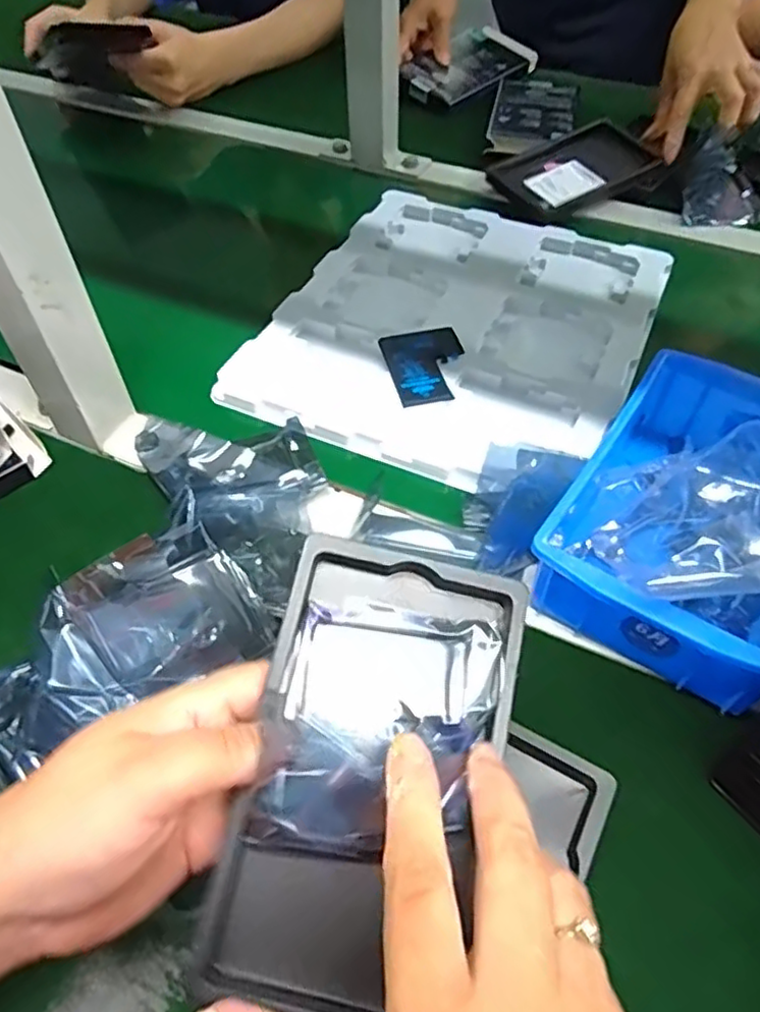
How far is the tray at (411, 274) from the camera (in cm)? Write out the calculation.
Edge pixels: (290, 294), (620, 410)
True span ≈ 28.0 cm
Span in pixels = √((620 - 290)² + (410 - 294)²) = 350 px
Focal length ≈ 660 px
Depth = focal length · true span / span in pixels = 660 · 28.0 / 350 = 52.8 cm
